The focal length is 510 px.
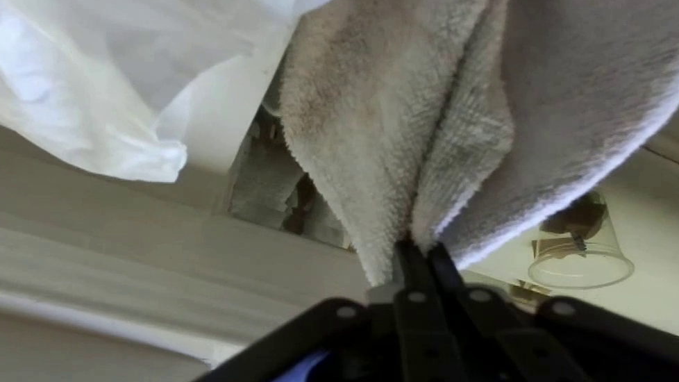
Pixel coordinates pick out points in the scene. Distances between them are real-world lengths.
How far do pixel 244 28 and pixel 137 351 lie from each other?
15.7 cm

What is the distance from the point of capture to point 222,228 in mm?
260

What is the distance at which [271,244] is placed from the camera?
0.27 metres

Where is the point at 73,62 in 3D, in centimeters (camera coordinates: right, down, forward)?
(-7.3, -3.5, 13.9)

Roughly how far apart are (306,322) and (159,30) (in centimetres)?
8.4

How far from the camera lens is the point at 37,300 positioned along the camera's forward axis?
0.18 metres

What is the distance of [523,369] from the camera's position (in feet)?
0.30

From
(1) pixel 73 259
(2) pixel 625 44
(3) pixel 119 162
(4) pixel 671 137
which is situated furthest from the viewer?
(4) pixel 671 137

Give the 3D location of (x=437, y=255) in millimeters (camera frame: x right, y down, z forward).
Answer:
(30, 19, 154)

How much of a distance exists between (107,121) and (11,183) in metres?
0.10

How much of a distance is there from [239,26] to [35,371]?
0.17 m

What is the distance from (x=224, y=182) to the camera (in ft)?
0.78

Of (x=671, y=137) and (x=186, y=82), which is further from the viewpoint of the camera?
(x=671, y=137)

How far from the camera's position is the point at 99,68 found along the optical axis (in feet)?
0.45

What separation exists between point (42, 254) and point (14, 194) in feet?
0.12

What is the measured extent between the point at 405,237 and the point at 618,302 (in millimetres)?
647

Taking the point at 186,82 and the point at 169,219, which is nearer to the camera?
the point at 186,82

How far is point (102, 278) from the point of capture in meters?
0.20

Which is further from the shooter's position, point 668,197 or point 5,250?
point 668,197

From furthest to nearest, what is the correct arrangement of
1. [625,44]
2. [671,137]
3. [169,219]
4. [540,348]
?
[671,137] → [169,219] → [625,44] → [540,348]

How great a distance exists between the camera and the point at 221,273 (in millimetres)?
236

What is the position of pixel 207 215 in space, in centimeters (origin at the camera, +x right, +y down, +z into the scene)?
(-6.8, 1.3, 26.0)

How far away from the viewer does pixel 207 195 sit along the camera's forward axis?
0.25 m
